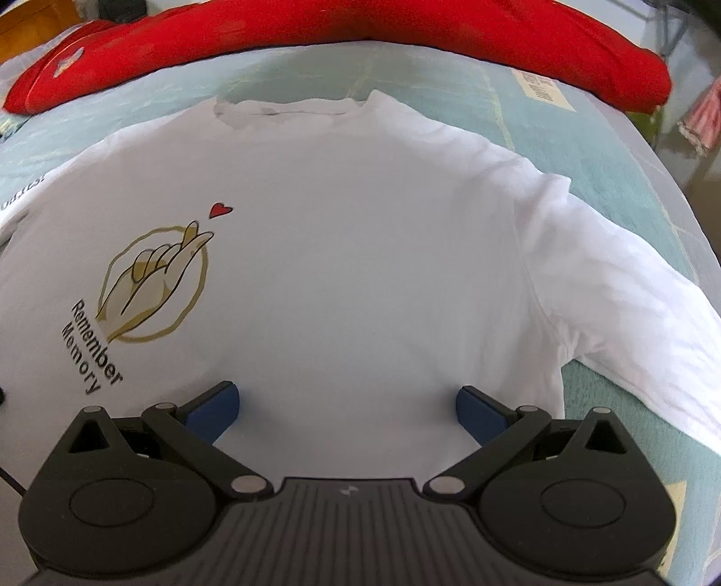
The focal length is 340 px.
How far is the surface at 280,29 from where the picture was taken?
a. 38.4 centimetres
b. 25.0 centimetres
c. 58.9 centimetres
a
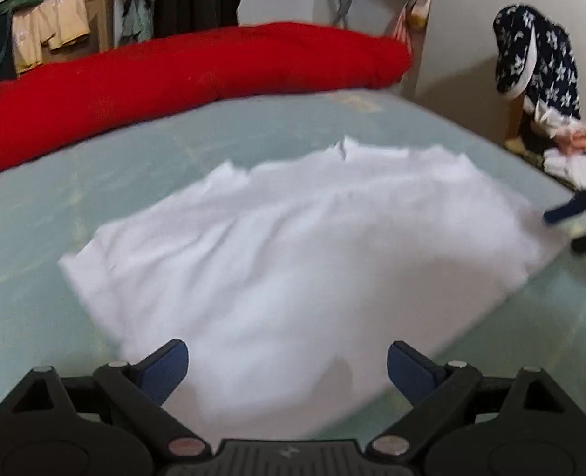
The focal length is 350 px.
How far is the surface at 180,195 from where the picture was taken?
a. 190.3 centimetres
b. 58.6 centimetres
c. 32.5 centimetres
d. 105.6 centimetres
c
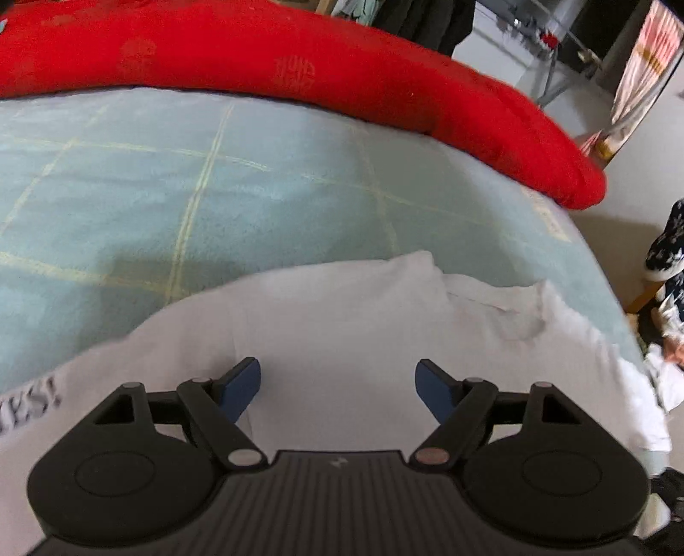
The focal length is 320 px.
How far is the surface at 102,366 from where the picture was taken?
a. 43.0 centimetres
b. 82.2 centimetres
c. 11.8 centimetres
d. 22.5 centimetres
c
